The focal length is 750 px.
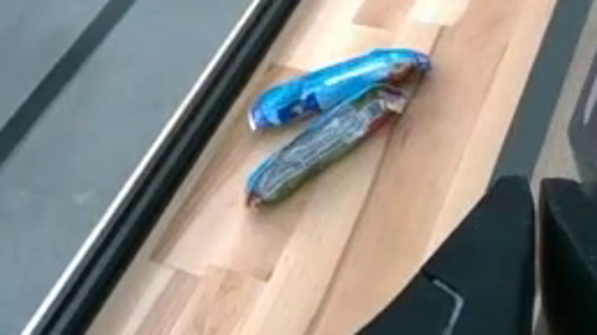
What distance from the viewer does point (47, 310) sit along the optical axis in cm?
51.8

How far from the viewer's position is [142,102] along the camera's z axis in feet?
6.088

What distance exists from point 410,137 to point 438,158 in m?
0.028

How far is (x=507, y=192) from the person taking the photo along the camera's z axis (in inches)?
3.81

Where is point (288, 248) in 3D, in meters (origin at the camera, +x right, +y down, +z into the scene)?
(-0.004, 0.051, 0.501)

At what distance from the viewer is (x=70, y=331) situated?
20.09 inches

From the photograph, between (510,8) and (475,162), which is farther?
(510,8)

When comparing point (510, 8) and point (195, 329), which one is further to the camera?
point (510, 8)

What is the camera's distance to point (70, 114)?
1.904m

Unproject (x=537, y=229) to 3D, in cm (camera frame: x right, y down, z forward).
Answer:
(2.8, 0.8, 8.7)

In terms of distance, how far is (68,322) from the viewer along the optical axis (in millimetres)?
510

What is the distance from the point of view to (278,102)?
1.786 ft

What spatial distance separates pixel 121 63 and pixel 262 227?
1.520 m

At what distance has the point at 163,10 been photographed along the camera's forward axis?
2020mm

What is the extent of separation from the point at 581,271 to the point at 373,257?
0.407m

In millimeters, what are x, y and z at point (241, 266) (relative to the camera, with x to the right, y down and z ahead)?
(-32, 62, 504)

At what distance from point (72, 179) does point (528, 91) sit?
1.429m

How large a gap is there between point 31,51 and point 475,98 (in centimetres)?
177.1

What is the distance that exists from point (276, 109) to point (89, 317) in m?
0.175

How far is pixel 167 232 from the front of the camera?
0.537 meters
